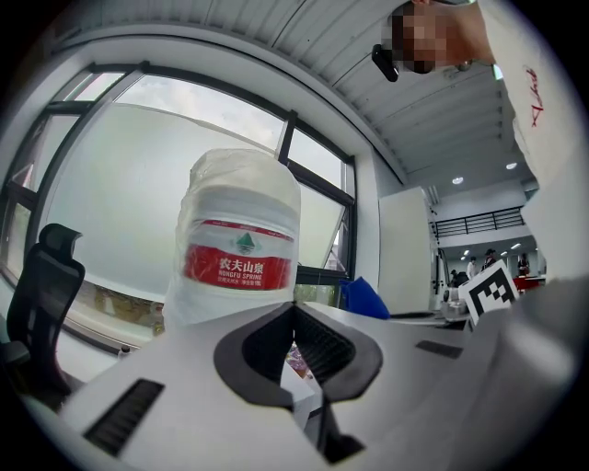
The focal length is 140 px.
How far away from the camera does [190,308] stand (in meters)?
0.172

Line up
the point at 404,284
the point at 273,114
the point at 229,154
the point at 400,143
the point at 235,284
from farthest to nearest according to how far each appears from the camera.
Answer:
the point at 400,143
the point at 273,114
the point at 404,284
the point at 229,154
the point at 235,284

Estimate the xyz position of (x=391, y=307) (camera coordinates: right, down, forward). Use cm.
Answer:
(76.1, 57.5, 88.5)

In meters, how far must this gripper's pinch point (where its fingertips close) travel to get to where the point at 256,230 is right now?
0.135

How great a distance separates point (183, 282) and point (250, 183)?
197 millimetres

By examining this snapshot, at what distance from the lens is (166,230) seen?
612 mm

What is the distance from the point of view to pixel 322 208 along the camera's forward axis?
129.7 cm

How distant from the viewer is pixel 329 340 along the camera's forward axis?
6.1 centimetres

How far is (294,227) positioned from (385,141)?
2.229m

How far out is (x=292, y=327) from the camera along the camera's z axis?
3.69 inches

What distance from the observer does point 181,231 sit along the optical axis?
0.212 meters

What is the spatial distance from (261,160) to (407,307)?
4.084ft

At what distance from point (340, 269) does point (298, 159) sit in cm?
114.6

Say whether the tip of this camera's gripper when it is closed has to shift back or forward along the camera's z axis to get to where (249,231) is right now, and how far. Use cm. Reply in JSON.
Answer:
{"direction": "forward", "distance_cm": 9.6}

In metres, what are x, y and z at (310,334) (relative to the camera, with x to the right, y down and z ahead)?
(0.010, 0.063, 0.077)

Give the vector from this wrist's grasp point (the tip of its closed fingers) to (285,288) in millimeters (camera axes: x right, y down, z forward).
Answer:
(-25, 49, 143)

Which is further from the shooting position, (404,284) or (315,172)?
(315,172)

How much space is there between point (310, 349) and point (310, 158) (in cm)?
149.0

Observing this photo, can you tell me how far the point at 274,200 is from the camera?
0.233 meters

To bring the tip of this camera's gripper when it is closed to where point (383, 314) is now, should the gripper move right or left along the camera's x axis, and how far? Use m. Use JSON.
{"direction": "right", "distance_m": 0.117}

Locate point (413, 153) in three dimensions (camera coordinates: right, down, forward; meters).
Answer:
(1.831, -1.256, 1.559)

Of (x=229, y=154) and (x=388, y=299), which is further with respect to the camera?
(x=388, y=299)

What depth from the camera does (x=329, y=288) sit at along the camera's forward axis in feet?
4.432

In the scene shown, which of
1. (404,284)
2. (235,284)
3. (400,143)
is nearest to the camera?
(235,284)

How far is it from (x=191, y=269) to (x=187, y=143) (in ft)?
3.299

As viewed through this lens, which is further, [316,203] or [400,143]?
[400,143]

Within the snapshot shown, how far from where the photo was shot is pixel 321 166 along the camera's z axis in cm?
137.7
